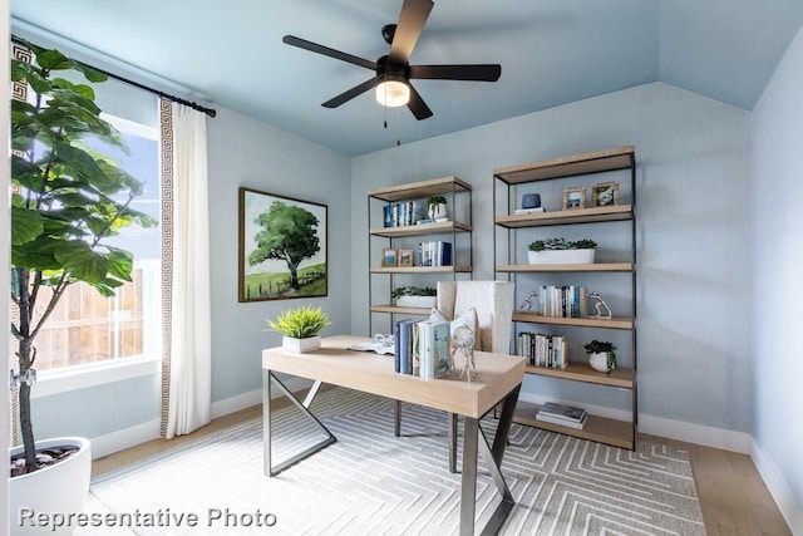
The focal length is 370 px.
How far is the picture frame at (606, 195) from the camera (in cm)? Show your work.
Opposite edges: (591, 193), (619, 193)
True span ≈ 20.4 cm
Span in the image = 619 − 591 = 28 px
Distance = focal length × true span / span in the image = 370 × 20.4 / 28 = 269.6 cm
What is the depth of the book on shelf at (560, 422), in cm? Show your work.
Opposite edges: (536, 419), (584, 424)
True span ≈ 35.5 cm
Span in the image = √((584 − 536)² + (424 − 419)²) = 48 px
Distance = focal length × true span / span in the image = 370 × 35.5 / 48 = 273.6 cm
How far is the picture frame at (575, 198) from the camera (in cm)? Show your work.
Opposite edges: (562, 198), (586, 198)
True span ≈ 17.8 cm
Span in the image = 586 − 562 = 24 px
Distance = focal length × true span / span in the image = 370 × 17.8 / 24 = 274.4 cm
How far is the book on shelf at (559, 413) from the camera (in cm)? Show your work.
Opposite edges: (539, 408), (586, 414)
True span ≈ 36.1 cm
Span in the image = √((586 − 539)² + (414 − 408)²) = 47 px
Distance = focal length × true span / span in the image = 370 × 36.1 / 47 = 284.2 cm
